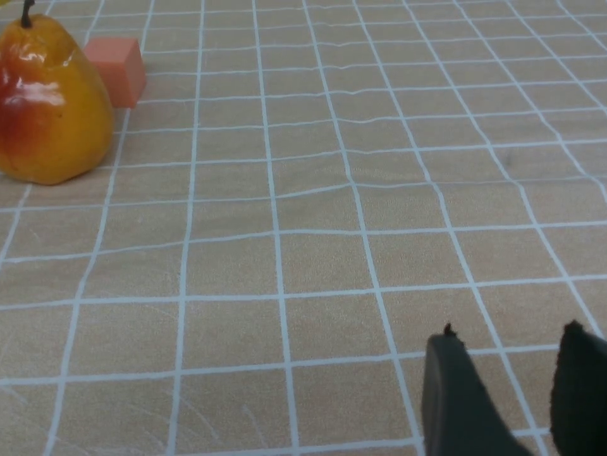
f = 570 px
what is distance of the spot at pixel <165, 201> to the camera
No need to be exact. 34 centimeters
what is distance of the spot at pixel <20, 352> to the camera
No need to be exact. 26 centimeters
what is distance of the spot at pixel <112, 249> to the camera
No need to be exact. 31 centimeters
